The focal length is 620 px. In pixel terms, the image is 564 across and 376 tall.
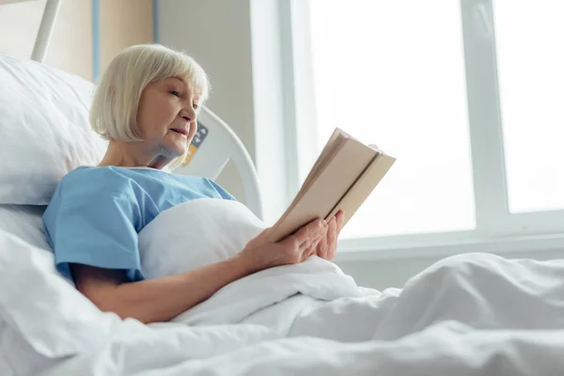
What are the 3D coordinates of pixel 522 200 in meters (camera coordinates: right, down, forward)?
(0.78, 0.04, 2.01)

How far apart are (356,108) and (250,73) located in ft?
1.41

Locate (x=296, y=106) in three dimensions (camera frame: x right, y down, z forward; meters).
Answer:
(0.06, -0.31, 2.36)

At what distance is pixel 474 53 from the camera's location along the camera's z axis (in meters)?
2.05

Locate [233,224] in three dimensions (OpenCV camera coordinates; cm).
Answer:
(-8, 6, 104)

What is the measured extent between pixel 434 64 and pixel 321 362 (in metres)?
1.93

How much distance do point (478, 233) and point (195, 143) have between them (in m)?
0.97

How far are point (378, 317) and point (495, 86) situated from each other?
1486 mm

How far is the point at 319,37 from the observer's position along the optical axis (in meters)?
2.42

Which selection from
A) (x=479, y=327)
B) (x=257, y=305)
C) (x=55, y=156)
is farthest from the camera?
(x=55, y=156)

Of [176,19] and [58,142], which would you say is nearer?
[58,142]

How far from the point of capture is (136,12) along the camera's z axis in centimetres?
224

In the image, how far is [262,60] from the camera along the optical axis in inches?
89.2

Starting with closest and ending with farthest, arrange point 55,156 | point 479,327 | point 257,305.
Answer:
point 479,327 < point 257,305 < point 55,156

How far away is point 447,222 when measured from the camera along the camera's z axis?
2129 millimetres

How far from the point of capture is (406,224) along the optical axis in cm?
219

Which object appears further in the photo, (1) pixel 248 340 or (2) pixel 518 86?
(2) pixel 518 86

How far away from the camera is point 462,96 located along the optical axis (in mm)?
2127

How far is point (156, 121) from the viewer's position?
1.23 metres

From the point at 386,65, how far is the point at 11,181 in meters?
1.53

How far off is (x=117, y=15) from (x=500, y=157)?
1.37 meters

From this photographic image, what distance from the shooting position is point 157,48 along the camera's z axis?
50.2 inches

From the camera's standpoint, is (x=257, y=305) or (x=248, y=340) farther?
(x=257, y=305)
